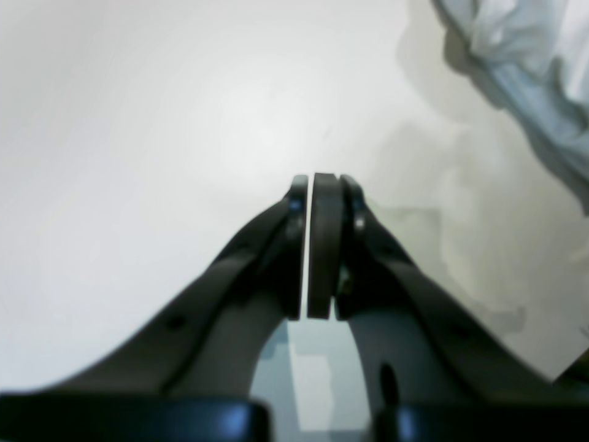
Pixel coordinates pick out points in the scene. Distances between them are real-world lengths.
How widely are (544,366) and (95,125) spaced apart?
12.09 inches

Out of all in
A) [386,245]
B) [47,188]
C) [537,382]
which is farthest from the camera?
[47,188]

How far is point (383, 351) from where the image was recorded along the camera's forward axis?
0.08 meters

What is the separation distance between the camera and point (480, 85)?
8.37 inches

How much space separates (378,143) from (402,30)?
0.249 feet

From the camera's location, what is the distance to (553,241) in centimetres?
21.7

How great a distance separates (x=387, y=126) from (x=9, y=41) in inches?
7.83

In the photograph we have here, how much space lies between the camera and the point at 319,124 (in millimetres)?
193

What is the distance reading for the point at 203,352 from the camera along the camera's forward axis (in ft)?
0.19

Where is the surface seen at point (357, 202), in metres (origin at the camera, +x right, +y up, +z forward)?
(0.019, 0.006, 0.100)

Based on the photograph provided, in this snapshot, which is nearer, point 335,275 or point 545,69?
point 335,275

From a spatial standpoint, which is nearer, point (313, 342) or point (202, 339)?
point (202, 339)

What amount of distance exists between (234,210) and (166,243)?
0.04 m

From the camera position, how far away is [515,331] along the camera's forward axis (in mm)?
207

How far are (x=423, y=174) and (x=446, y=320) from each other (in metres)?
0.16

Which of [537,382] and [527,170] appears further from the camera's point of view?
[527,170]

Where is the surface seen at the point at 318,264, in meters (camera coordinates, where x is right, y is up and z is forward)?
(0.007, -0.013, 0.098)

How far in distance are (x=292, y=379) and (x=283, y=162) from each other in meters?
0.12

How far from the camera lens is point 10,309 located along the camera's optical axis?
6.41 inches

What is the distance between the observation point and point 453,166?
20.6 centimetres

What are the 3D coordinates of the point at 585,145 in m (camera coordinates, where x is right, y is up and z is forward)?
(0.191, 0.050, 0.203)

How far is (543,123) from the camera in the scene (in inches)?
8.27

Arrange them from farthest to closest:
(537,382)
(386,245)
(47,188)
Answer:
(47,188)
(386,245)
(537,382)
